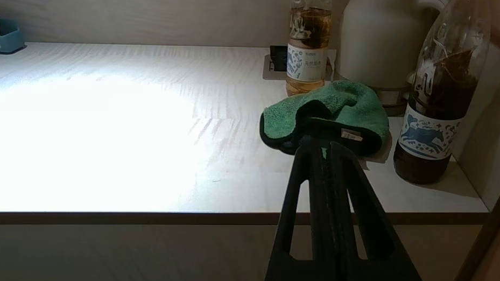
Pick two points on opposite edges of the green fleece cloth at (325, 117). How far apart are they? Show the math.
Real size ≈ 18.5 cm
Endpoints: (261, 117), (387, 118)
Size in pixels = √((387 - 261)² + (118 - 117)²) = 126 px
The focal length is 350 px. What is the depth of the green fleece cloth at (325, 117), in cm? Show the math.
Distance = focal length × real size / size in pixels = 350 × 18.5 / 126 = 51.4 cm
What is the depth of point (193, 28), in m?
0.760
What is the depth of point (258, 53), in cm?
75.6
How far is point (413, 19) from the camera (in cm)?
47.4
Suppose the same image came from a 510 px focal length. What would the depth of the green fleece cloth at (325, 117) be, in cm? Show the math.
Distance = focal length × real size / size in pixels = 510 × 18.5 / 126 = 74.9 cm
